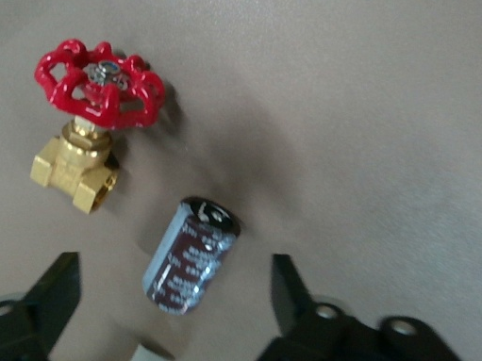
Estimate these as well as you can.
For a two-finger grasp, how wide is the electrolytic capacitor at (202, 231)?
[1] 1.5cm
[2] 8.5cm
[3] 2.7cm
[4] 4.8cm
[3] 2.7cm
In the real world, how long is the electrolytic capacitor at (202, 231)?
[1] 1.7cm
[2] 1.0cm
[3] 3.0cm
[4] 5.3cm
[4] 5.3cm
how far is the electrolytic capacitor at (202, 231) from the red-handled brass valve at (123, 96) in real life
[1] 6.5cm
[2] 3.1cm
[3] 1.5cm
[4] 13.6cm
[1] 6.5cm
